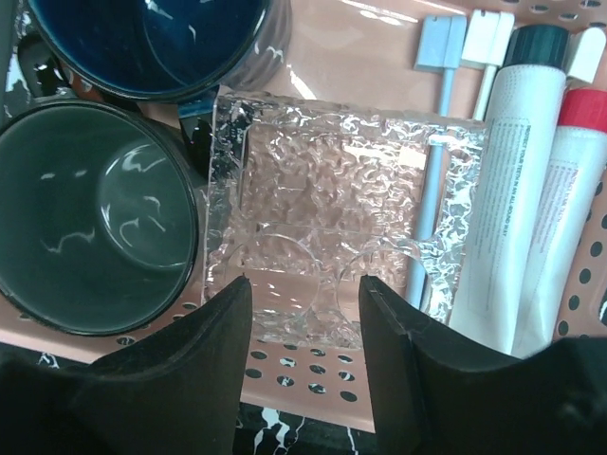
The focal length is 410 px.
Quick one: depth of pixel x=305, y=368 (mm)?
about 194 mm
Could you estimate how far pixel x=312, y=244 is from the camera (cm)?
about 16.0 cm
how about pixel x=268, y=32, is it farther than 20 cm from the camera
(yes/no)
no
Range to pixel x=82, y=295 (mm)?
about 180 mm
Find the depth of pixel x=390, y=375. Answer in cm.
about 9.2 cm
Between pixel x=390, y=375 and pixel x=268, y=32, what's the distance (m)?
about 0.125 m
